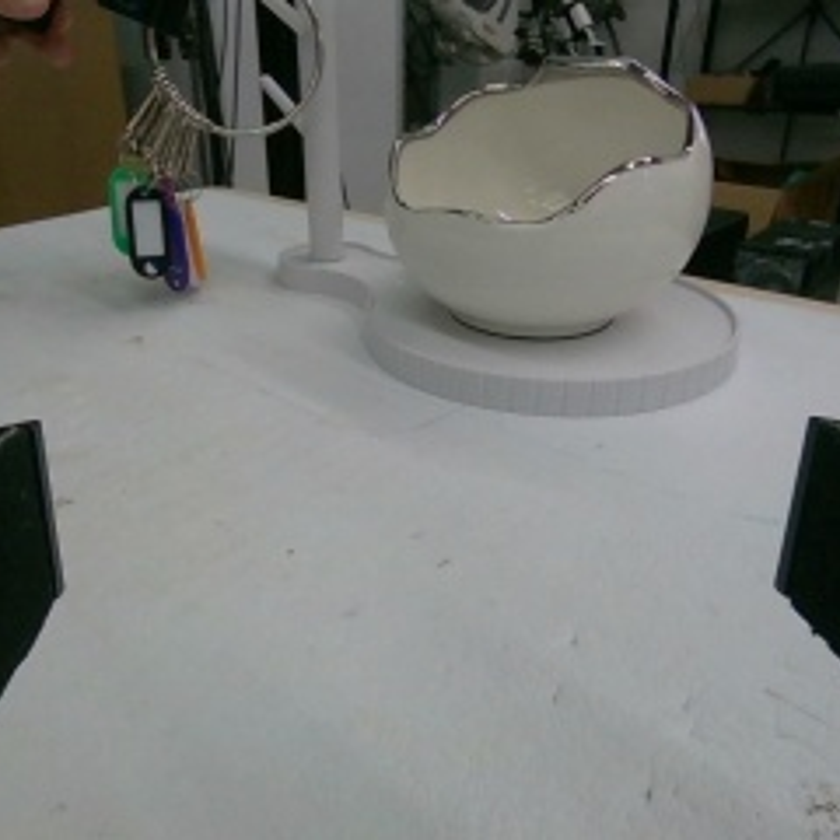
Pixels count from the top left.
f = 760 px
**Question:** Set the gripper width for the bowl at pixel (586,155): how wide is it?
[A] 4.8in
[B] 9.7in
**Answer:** A

